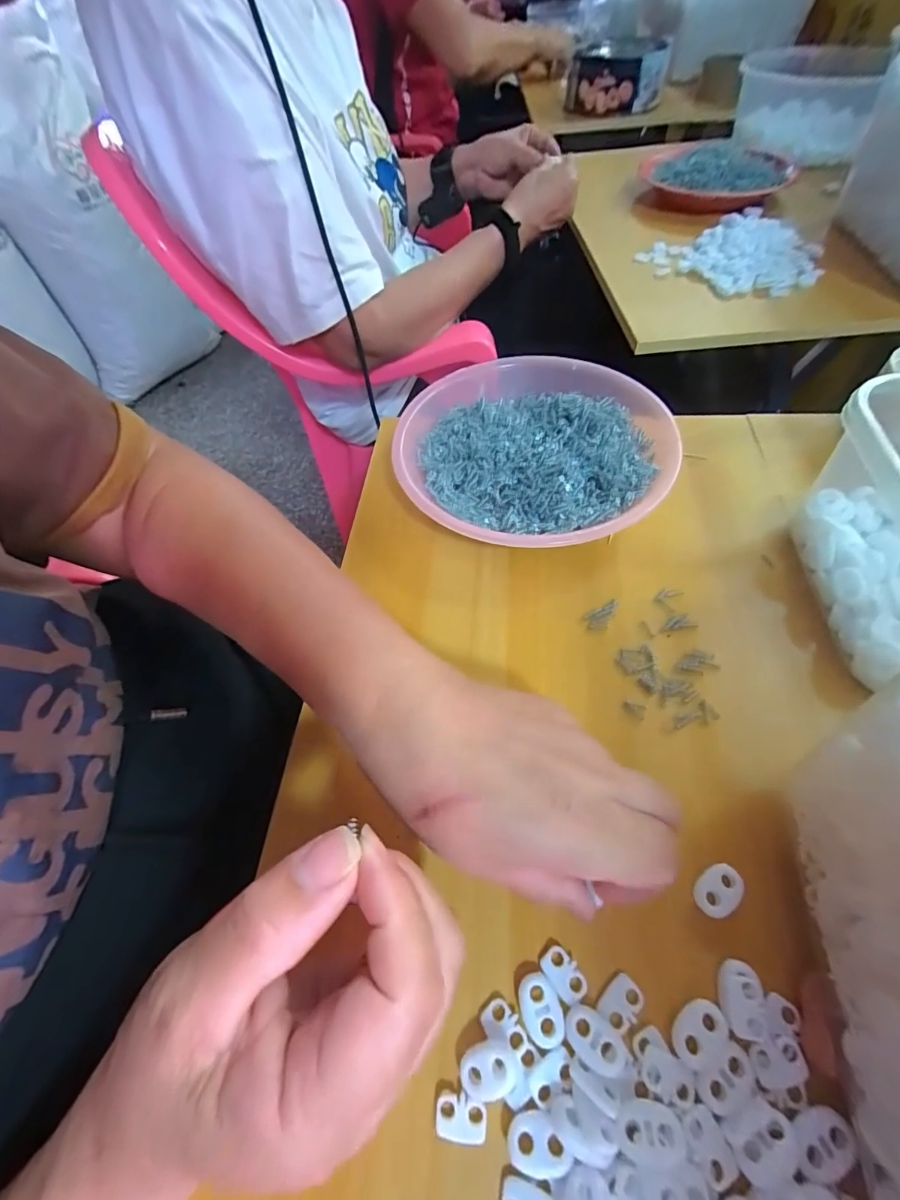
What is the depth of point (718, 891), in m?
0.191
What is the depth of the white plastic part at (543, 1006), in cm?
17.5
